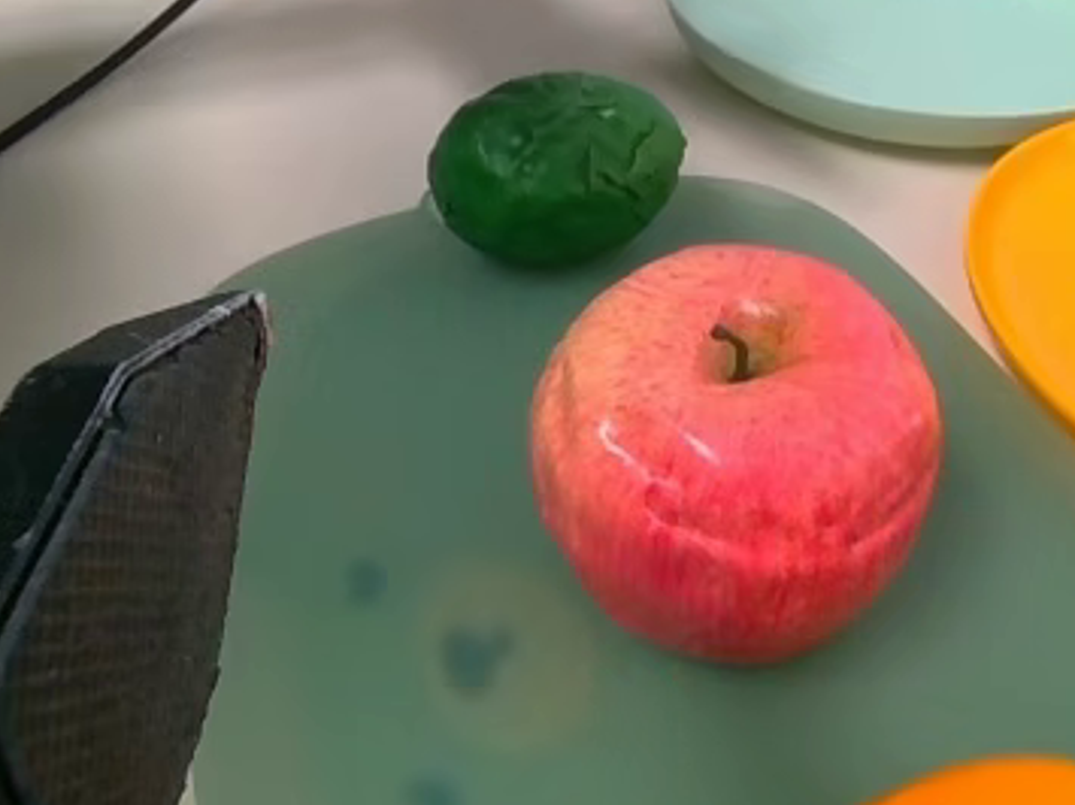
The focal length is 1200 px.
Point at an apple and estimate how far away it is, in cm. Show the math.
Position in the image: (740, 434)
Edges: (624, 279), (851, 619)
Size in the image = √((851 − 624)² + (619 − 279)²) = 409 px
Actual size ≈ 7.5 cm
Depth = focal length × actual size ÷ size in the image = 1200 × 7.5 ÷ 409 = 22.0 cm
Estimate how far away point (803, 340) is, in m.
0.22
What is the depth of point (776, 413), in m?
0.21
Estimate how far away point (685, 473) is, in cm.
20.3
